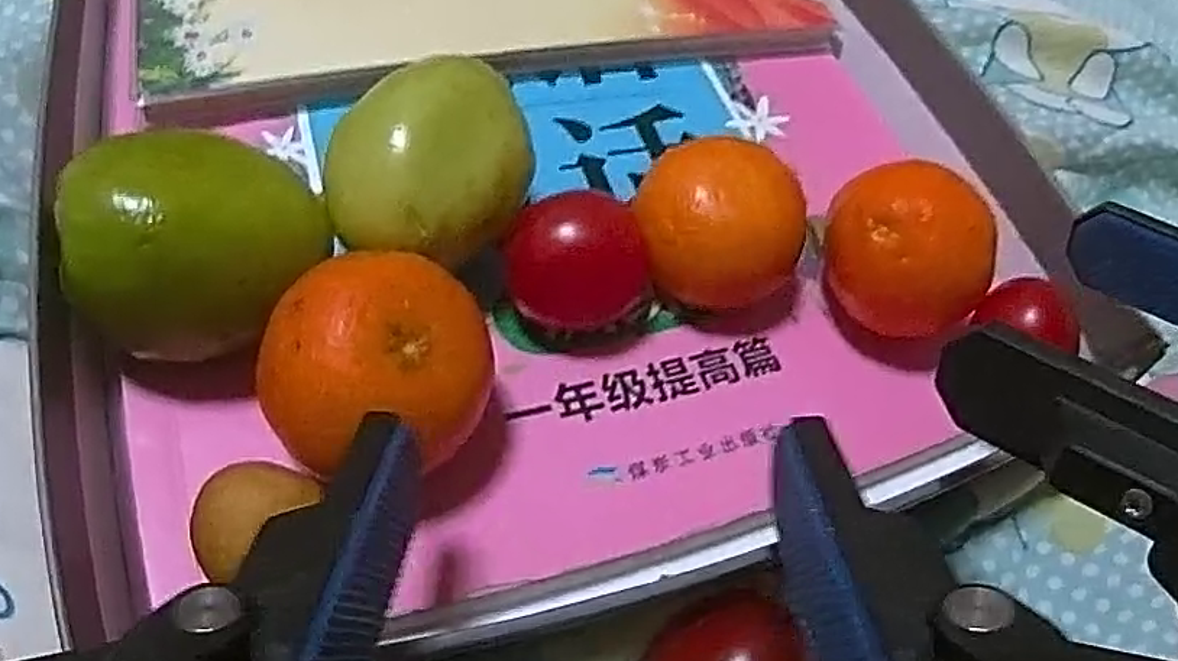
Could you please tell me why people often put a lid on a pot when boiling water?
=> A lid keeps the heat in, so the water boils sooner.
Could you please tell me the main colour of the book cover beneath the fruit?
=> The book cover is mainly pink.
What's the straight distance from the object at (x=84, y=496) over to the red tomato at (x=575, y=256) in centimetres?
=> I get 10.0 cm.
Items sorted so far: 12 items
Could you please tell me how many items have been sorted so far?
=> 12 items.
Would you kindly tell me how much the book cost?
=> I can't tell from the photo.
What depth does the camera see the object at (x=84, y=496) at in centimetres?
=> Its depth is about 12.4 cm.
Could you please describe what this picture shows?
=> Several round green, orange and red fruits rest on a book with Chinese writing on its cover, with dark gripper fingers reaching in from the edges.
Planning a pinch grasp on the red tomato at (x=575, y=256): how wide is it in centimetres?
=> roughly 2.8 cm
